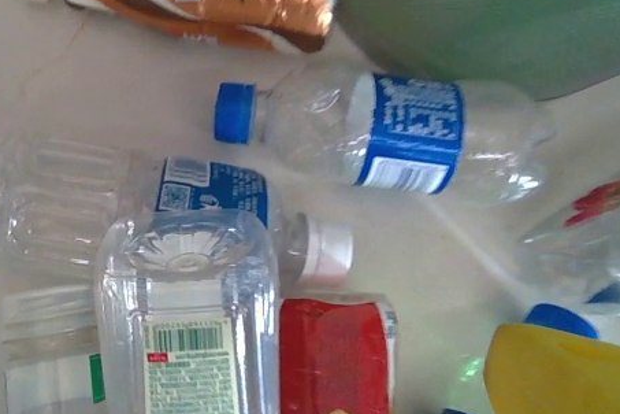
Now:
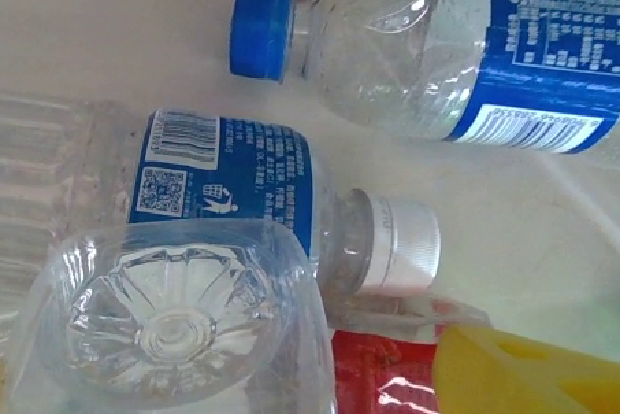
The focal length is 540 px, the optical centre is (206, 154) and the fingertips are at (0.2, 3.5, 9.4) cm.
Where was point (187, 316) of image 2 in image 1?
[195, 257]
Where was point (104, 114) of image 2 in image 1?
[135, 156]
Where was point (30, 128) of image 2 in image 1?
[90, 162]
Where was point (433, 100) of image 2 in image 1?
[342, 155]
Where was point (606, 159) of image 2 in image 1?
[464, 198]
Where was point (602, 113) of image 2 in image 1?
[446, 162]
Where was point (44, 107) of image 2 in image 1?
[97, 150]
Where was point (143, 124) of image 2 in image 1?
[160, 163]
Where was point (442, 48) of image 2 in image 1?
[347, 122]
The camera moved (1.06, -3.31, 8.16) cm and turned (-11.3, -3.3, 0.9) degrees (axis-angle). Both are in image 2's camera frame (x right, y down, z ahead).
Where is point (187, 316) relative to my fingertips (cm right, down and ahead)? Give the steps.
Match in image 1: (195, 257)
Lens distortion: small
Without the rotation = (195, 257) rotated by (11.3, 3.3, -0.9) degrees = (227, 149)
Disparity in y = 149 - 316 = -167 px
Pixels from centre = 149 - 154 = -5 px
Depth = (focal length × move down - pixels from centre × move ahead) / disparity = (540 × (-3.31) - (-5) × 8.16) / (-167) = (-1787.4 - (-40.8)) / (-167) = -1746.6 / (-167) = 10.5 cm
Right of the camera = (x - centre x) × depth / focal length = (187 - 206) × 10.5 / 540 = -0.4 cm
Down from the camera = (y - centre y) × depth / focal length = (316 - 154) × 10.5 / 540 = 3.1 cm
From the fingertips = (right, down, depth) - fingertips = (-0.4, 3.1, 10.5) - (0.2, 3.5, 9.4) = (-0.6, -0.4, 1.1) cm
Between the fingers? maybe
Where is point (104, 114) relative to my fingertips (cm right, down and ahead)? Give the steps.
Match in image 1: (135, 156)
Lens distortion: small
Without the rotation = (135, 156) rotated by (11.3, 3.3, -0.9) degrees = (165, 49)
Disparity in y = 49 - 114 = -65 px
Pixels from centre = 49 - 154 = -105 px
Depth = (focal length × move down - pixels from centre × move ahead) / disparity = (540 × (-3.31) - (-105) × 8.16) / (-65) = (-1787.4 - (-856.8)) / (-65) = -930.6 / (-65) = 14.3 cm
Right of the camera = (x - centre x) × depth / focal length = (104 - 206) × 14.3 / 540 = -2.7 cm
Down from the camera = (y - centre y) × depth / focal length = (114 - 154) × 14.3 / 540 = -1.1 cm
From the fingertips = (right, down, depth) - fingertips = (-2.7, -1.1, 14.3) - (0.2, 3.5, 9.4) = (-2.9, -4.6, 4.9) cm
Between the fingers? no
